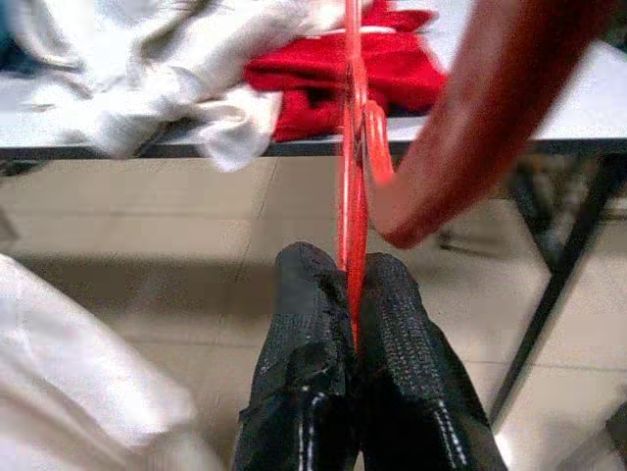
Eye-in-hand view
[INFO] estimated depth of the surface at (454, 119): 0.059 m
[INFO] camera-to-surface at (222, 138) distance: 0.370 m
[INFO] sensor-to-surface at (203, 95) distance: 0.387 m
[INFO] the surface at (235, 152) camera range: 0.376 m
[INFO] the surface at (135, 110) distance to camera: 0.362 m
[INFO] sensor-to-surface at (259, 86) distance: 0.402 m
